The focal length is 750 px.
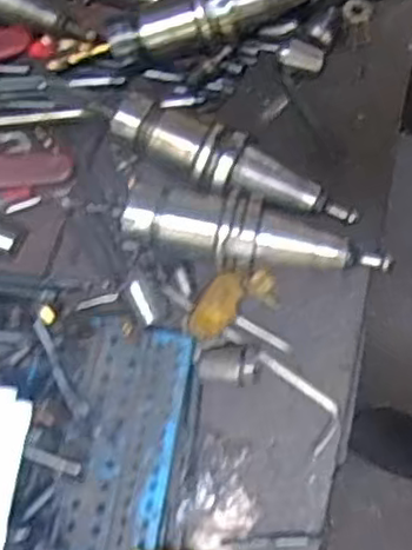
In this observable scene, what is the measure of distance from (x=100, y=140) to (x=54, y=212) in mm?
66

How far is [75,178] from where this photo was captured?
0.606 meters

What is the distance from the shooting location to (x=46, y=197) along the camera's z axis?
0.595m

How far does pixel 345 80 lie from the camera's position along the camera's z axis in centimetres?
61.2

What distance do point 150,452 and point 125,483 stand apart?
2.4 centimetres

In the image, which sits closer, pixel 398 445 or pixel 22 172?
pixel 22 172

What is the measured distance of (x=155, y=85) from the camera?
62.5 cm

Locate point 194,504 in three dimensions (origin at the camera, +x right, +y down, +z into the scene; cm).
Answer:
(-0.6, 14.8, 52.0)

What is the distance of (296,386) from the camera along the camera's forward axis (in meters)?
0.534

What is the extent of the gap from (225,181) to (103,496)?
224 mm

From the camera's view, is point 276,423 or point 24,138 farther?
point 24,138

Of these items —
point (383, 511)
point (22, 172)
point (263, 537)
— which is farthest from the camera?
point (383, 511)

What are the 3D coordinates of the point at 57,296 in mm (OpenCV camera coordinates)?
(-108, 14, 568)

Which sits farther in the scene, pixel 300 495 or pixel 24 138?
pixel 24 138

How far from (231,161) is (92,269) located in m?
0.132

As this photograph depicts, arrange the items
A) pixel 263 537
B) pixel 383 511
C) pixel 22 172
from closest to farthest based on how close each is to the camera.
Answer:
pixel 263 537 → pixel 22 172 → pixel 383 511

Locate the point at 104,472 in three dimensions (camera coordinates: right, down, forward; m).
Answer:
(-0.064, 0.125, 0.514)

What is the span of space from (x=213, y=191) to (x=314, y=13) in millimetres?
196

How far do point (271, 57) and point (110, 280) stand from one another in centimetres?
23.6

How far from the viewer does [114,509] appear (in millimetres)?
509

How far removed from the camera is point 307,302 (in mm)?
559

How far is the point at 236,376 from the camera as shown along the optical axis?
1.722 ft

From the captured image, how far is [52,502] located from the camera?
1.636 feet
